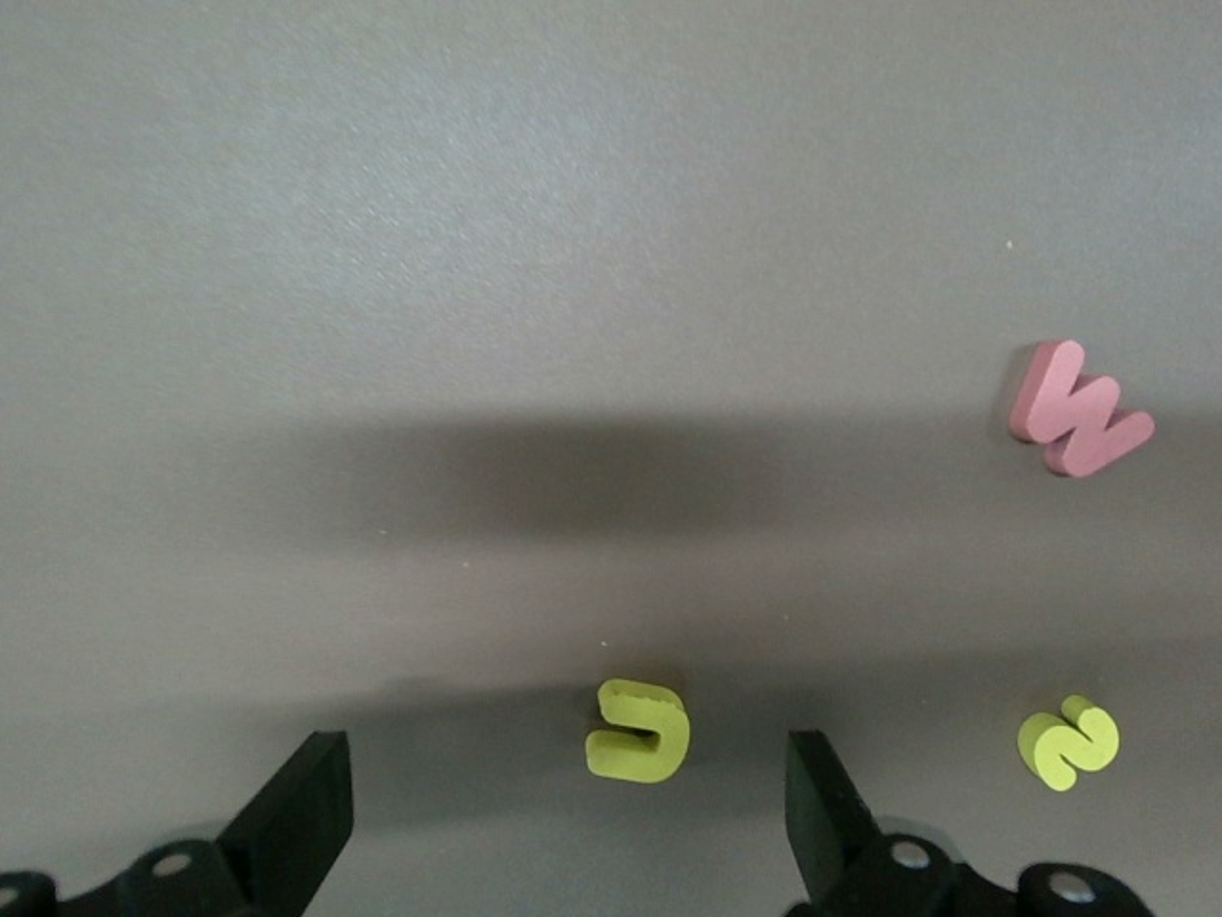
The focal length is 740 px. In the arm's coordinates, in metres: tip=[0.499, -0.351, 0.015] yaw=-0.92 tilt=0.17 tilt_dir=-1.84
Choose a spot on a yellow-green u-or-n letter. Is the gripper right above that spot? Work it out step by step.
Yellow-green u-or-n letter: pixel (636, 732)
Going straight down, the gripper lands at: (566, 690)
Gap right in the picture ≈ 0.017 m
Gap up in the picture ≈ -0.013 m
Picture right, in the arm's axes = (cos(yaw), sin(yaw)) = (cos(-0.92), sin(-0.92)) = (0.606, -0.796)
Picture up, in the arm's axes = (-sin(yaw), cos(yaw)) = (0.796, 0.606)
Move = gap right · picture right + gap up · picture up = 0.017 · (0.606, -0.796) + (-0.013) · (0.796, 0.606) = (0.000, -0.021) m
New position = tip + move = (0.499, -0.351) + (0.000, -0.021) = (0.499, -0.372) m
Distance to move = √(0.000² + (-0.021)²) = 0.021 m
Lined up (within 0.02 m)? 0.021 ≥ 0.02, so no
